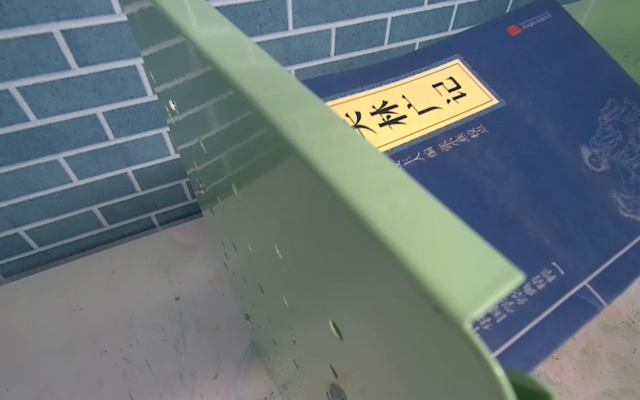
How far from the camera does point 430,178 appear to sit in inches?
5.26

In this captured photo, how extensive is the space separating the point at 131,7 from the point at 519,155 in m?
0.16

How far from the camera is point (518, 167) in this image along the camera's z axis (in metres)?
0.14

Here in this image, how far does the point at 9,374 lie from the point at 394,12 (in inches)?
25.83

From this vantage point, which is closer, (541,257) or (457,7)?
(541,257)

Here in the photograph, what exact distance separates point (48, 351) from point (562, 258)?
0.53m

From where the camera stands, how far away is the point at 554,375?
373mm

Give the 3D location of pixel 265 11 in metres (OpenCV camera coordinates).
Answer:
(-0.065, -0.207, 0.451)

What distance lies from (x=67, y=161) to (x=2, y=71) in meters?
0.10

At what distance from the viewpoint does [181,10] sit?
0.343 ft

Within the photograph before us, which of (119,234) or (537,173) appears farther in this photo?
(119,234)

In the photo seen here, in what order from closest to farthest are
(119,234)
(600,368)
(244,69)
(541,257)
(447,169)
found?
(244,69) → (541,257) → (447,169) → (600,368) → (119,234)

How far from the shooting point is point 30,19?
0.36 meters

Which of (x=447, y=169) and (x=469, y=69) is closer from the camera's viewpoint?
(x=447, y=169)

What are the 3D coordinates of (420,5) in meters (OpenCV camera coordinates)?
(0.149, -0.260, 0.539)

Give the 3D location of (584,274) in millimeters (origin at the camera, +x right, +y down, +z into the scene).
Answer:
(91, 24, 109)

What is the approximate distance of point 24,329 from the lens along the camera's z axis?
41.5 centimetres

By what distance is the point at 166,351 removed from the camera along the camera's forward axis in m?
0.40

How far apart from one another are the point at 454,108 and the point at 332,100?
56 mm

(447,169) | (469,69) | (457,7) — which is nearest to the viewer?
(447,169)

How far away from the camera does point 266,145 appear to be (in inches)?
3.05

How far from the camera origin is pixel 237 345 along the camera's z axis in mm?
399

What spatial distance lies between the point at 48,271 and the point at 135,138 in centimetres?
21.5
